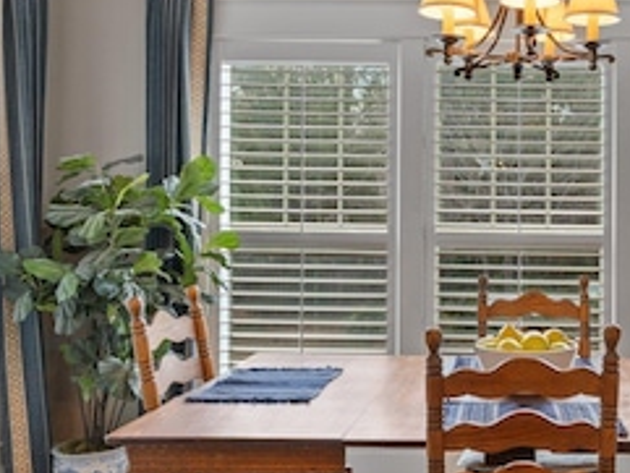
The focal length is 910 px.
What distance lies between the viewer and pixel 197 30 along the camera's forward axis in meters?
4.25

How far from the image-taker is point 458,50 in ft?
8.05

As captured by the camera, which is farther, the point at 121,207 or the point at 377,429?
the point at 121,207

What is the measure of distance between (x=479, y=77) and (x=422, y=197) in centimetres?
61

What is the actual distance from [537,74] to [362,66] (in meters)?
0.80

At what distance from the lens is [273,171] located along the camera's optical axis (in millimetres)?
4297

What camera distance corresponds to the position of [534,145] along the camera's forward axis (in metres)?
4.00

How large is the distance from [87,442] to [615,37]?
2.89 meters

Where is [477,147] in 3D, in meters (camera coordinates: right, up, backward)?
(0.74, 0.41, -4.06)

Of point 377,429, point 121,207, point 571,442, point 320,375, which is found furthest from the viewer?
point 121,207

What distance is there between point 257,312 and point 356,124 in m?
0.98

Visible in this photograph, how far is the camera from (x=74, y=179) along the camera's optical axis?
14.7ft

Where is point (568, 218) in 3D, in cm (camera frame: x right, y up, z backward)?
(115, 8, -400)

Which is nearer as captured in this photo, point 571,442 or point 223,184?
point 571,442

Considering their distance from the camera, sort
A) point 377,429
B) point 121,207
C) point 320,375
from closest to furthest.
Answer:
point 377,429 < point 320,375 < point 121,207

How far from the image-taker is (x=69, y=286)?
375 centimetres

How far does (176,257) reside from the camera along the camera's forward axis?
4138 mm

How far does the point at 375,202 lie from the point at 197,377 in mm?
1519

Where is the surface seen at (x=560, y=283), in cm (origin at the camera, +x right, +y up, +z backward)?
(112, -22, -403)

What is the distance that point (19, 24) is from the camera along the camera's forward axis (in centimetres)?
412

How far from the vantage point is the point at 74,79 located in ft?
14.7

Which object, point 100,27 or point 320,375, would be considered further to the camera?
point 100,27

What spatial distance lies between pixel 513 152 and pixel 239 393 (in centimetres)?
194
